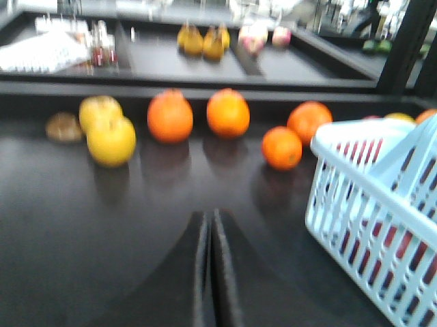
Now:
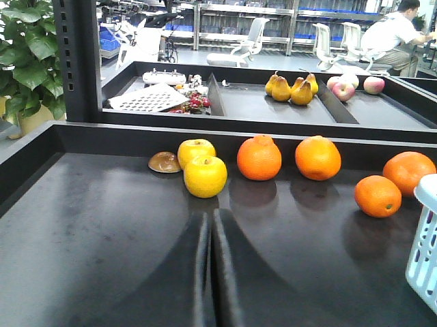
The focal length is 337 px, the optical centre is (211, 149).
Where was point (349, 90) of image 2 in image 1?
[259, 43]
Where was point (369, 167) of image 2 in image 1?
[274, 120]
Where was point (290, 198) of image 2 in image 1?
[202, 158]
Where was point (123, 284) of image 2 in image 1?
[18, 273]
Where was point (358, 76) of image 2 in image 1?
[267, 30]
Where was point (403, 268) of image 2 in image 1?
[303, 215]
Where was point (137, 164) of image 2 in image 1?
[31, 130]
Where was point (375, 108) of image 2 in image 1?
[282, 60]
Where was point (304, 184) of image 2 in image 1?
[215, 142]
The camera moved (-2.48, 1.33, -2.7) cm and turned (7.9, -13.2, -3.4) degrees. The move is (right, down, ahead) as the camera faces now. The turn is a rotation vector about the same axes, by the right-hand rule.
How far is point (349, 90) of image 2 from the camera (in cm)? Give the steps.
Same point in image 1: (259, 43)
Lens distortion: small
Corrected for the turn = (259, 43) rotated by (-7.9, 13.2, 3.4) degrees = (345, 93)
Disparity in x = 345 − 349 = -4 px, too small to triangulate
Depth ≈ 129.9 cm
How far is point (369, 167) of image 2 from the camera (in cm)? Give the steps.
Same point in image 1: (274, 120)
Lens distortion: small
Corrected for the turn = (274, 120) rotated by (-7.9, 13.2, 3.4) degrees = (360, 173)
Disparity in x = 360 − 369 = -9 px, too small to triangulate
Depth ≈ 80.3 cm
